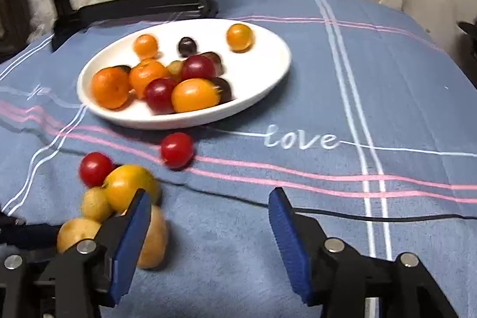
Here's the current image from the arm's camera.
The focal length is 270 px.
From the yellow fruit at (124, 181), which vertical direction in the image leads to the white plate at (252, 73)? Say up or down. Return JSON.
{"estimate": "up"}
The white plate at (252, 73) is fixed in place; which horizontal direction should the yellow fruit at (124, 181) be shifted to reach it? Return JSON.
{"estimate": "right"}
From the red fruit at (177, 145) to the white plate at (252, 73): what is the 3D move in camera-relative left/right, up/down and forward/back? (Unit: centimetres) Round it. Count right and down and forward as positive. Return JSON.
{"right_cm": 8, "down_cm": -8, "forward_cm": 10}
